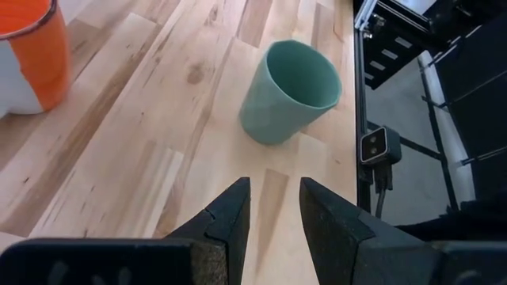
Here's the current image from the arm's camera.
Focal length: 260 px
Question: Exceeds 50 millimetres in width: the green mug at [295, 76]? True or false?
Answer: True.

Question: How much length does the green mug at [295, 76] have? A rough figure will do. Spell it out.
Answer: One hundred nineteen millimetres.

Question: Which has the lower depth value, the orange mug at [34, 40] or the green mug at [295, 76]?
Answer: The orange mug.

